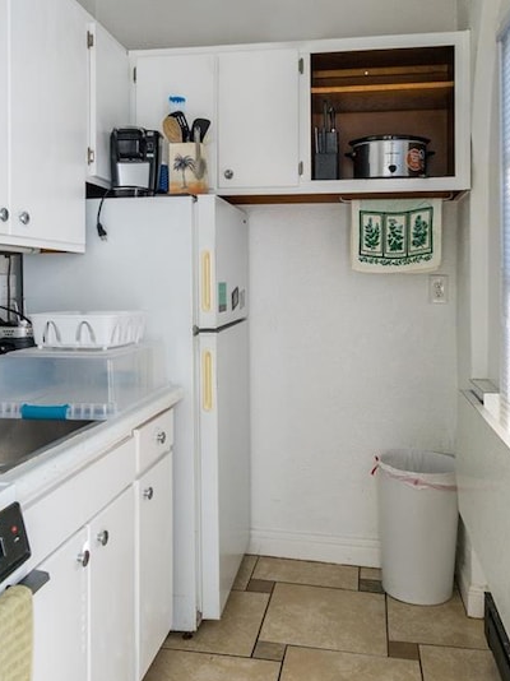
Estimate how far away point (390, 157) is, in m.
2.416
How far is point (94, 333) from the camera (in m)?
2.021
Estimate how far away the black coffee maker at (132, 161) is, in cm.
234.4
